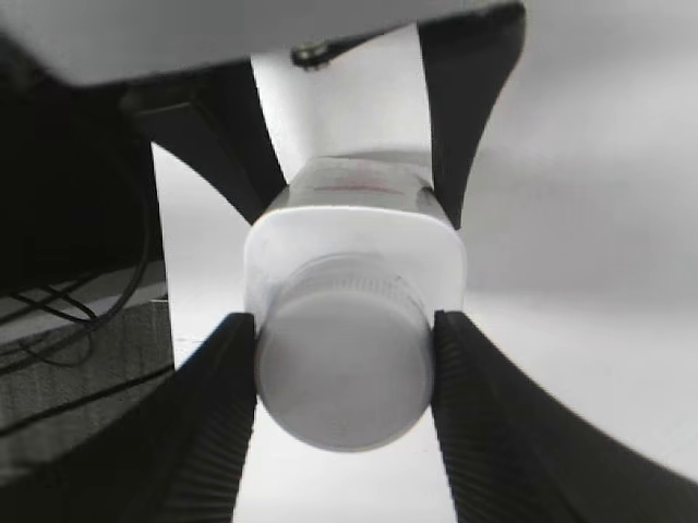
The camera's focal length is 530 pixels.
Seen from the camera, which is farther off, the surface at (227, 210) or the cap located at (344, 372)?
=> The surface at (227, 210) is deeper.
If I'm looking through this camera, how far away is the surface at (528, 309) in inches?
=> The depth is 8.8 inches.
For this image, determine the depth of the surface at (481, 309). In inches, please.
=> Depth: 9.0 inches.
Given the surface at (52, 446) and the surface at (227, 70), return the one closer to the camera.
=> The nearer one is the surface at (227, 70).
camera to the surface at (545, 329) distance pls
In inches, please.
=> The camera is 8.9 inches from the surface at (545, 329).
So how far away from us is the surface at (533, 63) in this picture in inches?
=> 8.0 inches, roughly.
